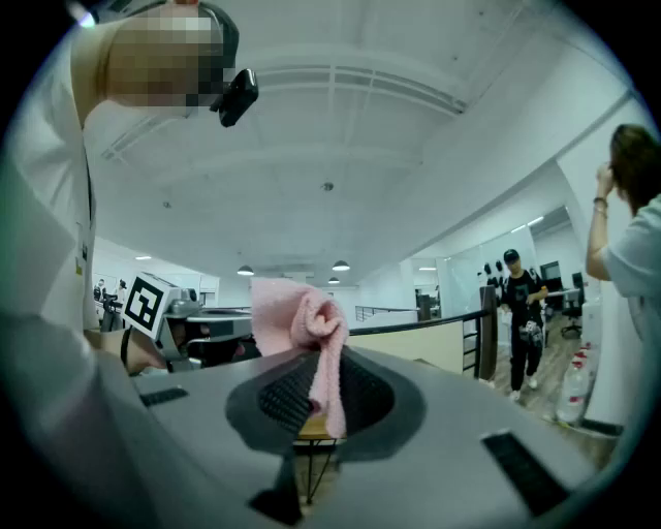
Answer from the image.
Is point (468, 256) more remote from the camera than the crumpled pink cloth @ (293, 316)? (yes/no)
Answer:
Yes.
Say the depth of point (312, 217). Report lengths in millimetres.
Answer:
Point (312, 217) sits about 3962 mm away.
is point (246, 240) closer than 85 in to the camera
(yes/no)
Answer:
No.
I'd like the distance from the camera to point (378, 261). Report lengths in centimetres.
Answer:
Estimated at 476.2 cm.
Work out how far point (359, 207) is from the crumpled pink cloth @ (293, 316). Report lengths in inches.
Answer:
Close to 158.8 in.
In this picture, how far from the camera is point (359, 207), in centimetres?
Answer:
375.3 cm or so.
